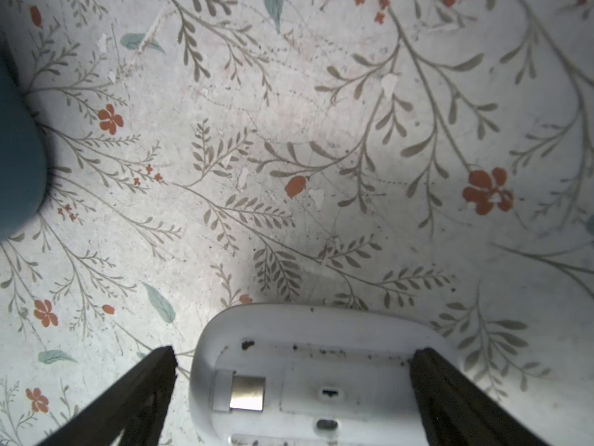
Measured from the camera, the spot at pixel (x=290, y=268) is 5 inches away.
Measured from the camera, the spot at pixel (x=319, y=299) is 5 inches away.
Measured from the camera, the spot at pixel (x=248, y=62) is 4 inches away.
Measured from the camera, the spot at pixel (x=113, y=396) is 3 inches away.
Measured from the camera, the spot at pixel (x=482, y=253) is 4 inches away.
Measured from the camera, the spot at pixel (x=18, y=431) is 7 inches away.
